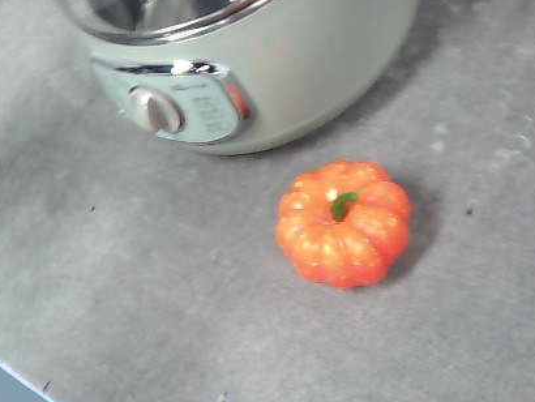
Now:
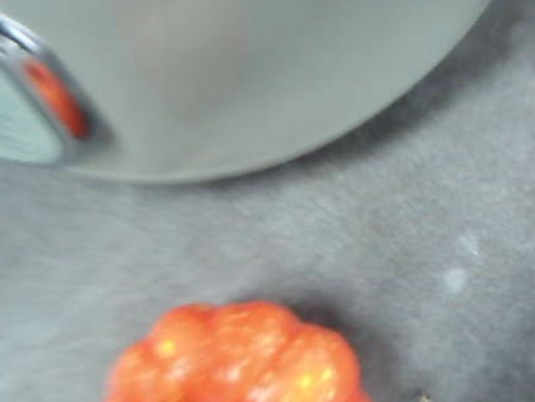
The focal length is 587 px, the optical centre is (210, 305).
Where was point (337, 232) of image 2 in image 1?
[373, 145]
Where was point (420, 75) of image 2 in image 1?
[386, 57]
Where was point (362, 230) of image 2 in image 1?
[385, 139]
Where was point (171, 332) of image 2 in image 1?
[299, 180]
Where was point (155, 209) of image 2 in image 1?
[280, 165]
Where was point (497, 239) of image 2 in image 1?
[454, 121]
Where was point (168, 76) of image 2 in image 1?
[275, 72]
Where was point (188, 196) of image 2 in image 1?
[295, 155]
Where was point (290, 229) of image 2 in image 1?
[349, 151]
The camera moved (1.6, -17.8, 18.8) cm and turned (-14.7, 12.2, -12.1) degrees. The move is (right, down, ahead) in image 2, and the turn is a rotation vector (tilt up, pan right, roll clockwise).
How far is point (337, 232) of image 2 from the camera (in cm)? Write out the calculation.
In image 1: (373, 145)
Lens distortion: small
Corrected for the turn = (373, 145) rotated by (14.7, -12.2, 12.1) degrees = (302, 8)
Shift in y = 8 - 232 = -224 px
Pixels from centre = 8 - 305 = -297 px
Depth = (focal length * move down - pixels from centre * move ahead) / shift = (587 * (-17.8) - (-297) * 18.8) / (-224) = (-10448.6 - (-5583.6)) / (-224) = -4865 / (-224) = 21.7 cm
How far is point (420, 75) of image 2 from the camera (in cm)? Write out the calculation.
In image 1: (386, 57)
Lens distortion: small
Corrected for the turn = (386, 57) rotated by (14.7, -12.2, 12.1) degrees = (340, -90)
Shift in y = -90 - 75 = -165 px
Pixels from centre = -90 - 305 = -395 px
Depth = (focal length * move down - pixels from centre * move ahead) / shift = (587 * (-17.8) - (-395) * 18.8) / (-165) = (-10448.6 - (-7426)) / (-165) = -3022.6 / (-165) = 18.3 cm
